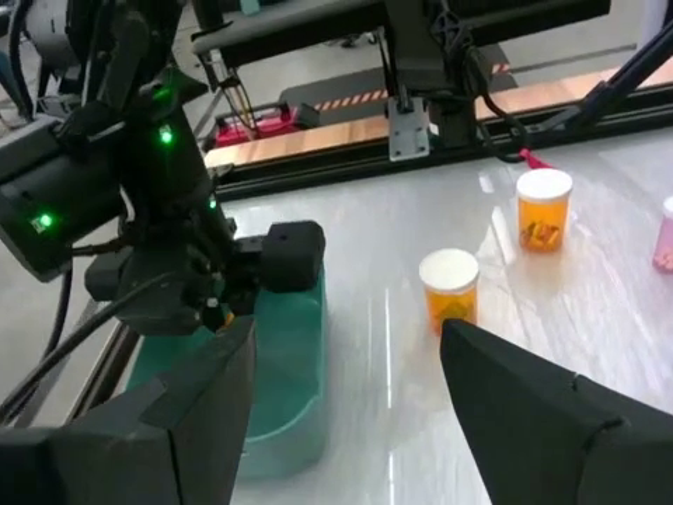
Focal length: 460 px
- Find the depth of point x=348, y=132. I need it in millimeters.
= 694
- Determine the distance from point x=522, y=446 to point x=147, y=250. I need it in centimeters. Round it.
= 27
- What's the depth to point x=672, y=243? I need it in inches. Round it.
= 15
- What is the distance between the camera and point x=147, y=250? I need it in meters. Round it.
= 0.29
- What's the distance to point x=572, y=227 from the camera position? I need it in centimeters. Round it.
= 45
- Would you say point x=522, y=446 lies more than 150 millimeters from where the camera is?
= no
